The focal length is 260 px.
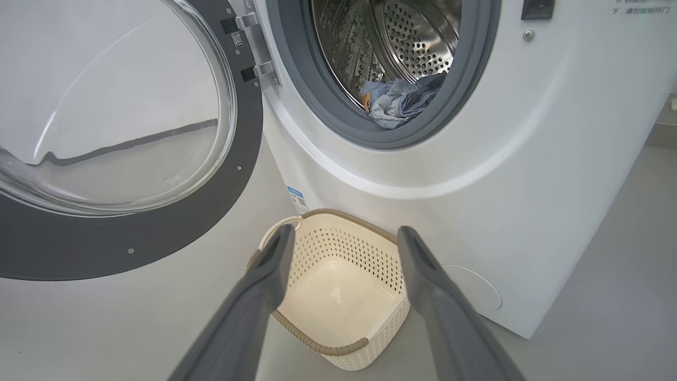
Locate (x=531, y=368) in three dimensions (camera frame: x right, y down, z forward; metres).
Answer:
(0.268, 0.248, 0.345)

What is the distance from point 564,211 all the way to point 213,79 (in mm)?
481

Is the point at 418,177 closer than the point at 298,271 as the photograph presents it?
Yes

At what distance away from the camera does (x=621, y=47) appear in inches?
5.90

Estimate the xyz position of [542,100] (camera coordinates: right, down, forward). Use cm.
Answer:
(16.2, -7.1, 20.0)

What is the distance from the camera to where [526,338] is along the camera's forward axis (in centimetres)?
36.1

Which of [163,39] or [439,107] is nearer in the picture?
[439,107]

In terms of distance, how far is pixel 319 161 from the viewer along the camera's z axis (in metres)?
0.475

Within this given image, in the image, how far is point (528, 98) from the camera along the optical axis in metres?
0.211

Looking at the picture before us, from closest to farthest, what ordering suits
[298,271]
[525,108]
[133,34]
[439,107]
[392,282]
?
[525,108] → [439,107] → [133,34] → [392,282] → [298,271]

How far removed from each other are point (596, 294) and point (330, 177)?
48.0 cm

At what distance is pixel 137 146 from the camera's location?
0.388 metres

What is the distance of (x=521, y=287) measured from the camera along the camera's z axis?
313mm

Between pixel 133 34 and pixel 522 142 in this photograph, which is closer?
pixel 522 142

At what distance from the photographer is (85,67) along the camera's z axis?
317mm

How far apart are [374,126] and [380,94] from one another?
0.199ft

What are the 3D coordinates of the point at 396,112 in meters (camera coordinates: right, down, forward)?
(0.086, -0.112, 0.378)

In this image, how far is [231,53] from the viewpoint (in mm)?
398

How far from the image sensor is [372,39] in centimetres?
53.0

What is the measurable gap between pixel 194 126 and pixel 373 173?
0.986 feet

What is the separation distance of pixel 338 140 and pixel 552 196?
0.956 feet

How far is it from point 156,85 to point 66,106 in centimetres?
11.3

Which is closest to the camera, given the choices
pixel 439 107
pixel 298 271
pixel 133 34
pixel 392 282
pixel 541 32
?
pixel 541 32
